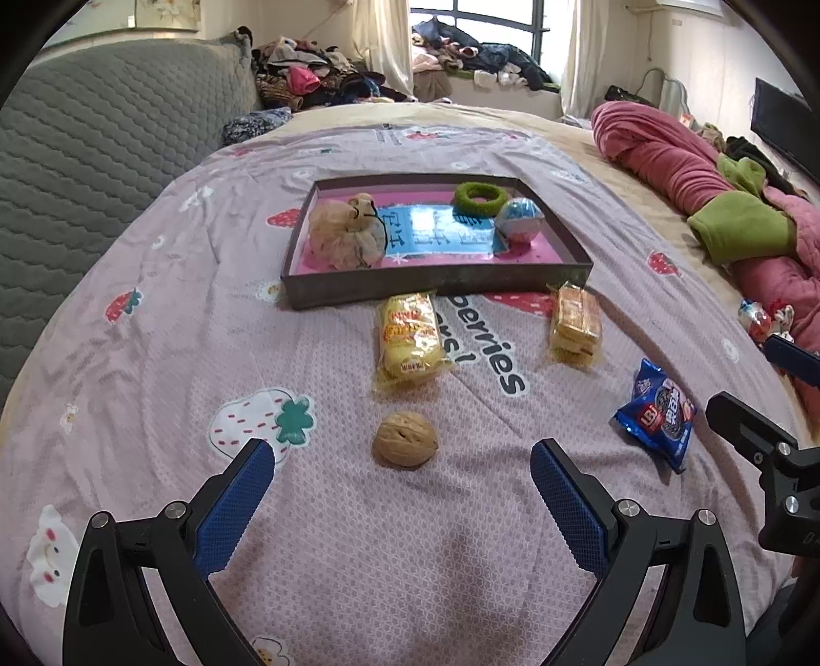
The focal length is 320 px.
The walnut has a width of 1.5 in.
